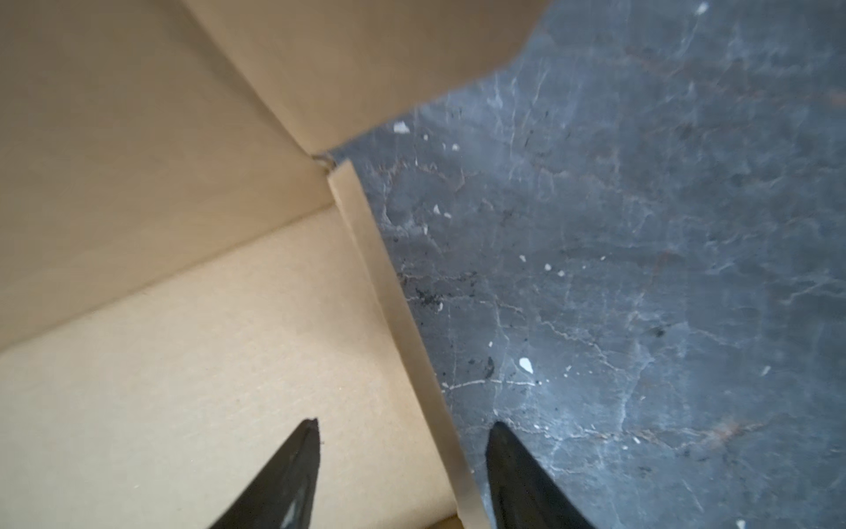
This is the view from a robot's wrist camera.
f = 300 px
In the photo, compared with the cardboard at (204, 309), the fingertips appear lower.
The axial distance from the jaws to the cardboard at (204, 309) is 1.8 in.
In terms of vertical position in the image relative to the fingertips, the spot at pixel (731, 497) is further down.
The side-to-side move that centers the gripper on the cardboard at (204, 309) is 3.6 in to the left.
